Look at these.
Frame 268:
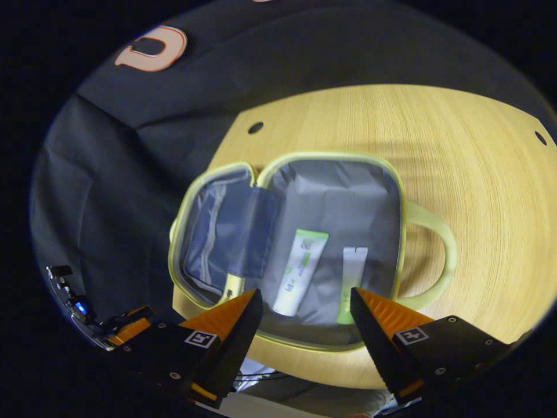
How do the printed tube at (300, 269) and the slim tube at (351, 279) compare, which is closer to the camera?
slim tube
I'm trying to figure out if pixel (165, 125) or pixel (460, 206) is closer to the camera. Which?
pixel (460, 206)
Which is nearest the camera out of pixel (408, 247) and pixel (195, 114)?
pixel (408, 247)
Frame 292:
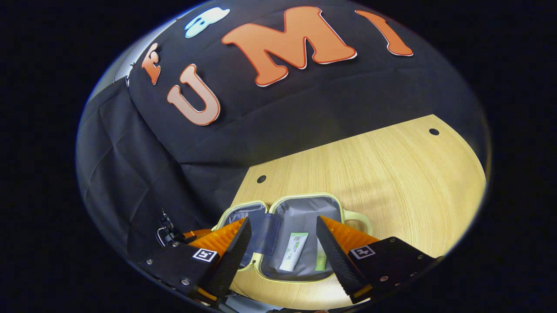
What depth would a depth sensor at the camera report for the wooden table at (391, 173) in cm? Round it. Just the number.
33
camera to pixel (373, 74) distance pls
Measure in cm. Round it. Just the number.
31
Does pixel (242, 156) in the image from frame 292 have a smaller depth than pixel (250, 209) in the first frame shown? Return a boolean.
False
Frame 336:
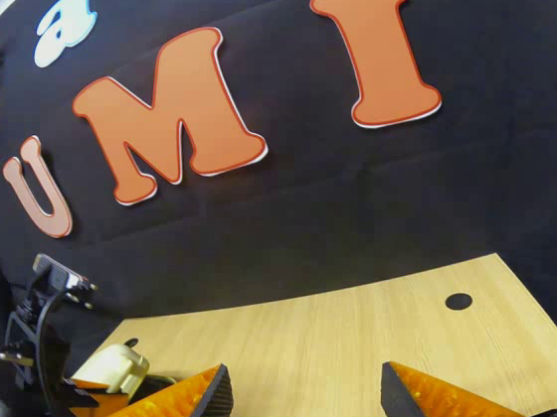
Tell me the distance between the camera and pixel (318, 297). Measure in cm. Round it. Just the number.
69
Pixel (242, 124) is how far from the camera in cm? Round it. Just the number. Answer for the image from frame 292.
56
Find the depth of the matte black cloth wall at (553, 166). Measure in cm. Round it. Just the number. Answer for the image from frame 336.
46
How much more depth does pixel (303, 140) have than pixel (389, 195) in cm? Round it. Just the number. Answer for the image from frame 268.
16
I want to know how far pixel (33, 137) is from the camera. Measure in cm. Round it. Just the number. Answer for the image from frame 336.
61
